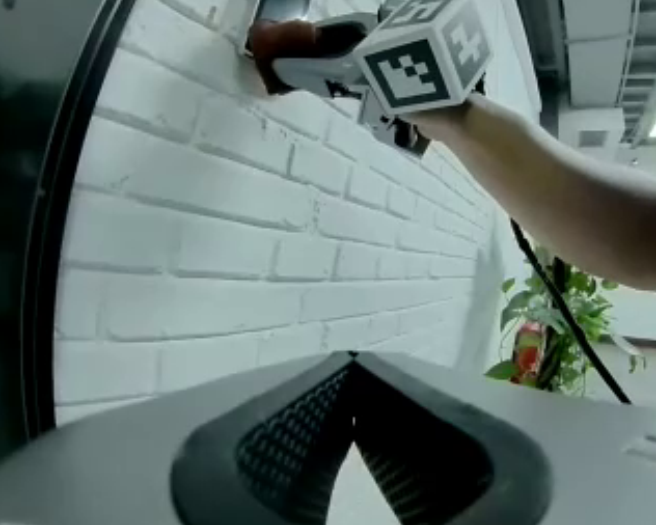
**Question:** Can you tell me which is farther away, point (571, 77) or point (94, 393)?
**Answer:** Point (571, 77)

**Question:** Compare the depth of point (322, 272) and point (611, 61). Which is farther?
**Answer:** Point (611, 61)

**Question:** depth of point (358, 169)
In inches, please.
**Answer:** 19.5 in

**Question:** Say the depth of point (214, 247). In inches, please.
**Answer:** 13.0 in

**Question:** Depth of point (397, 84) from the viewer? In inches, please.
**Answer:** 7.9 in

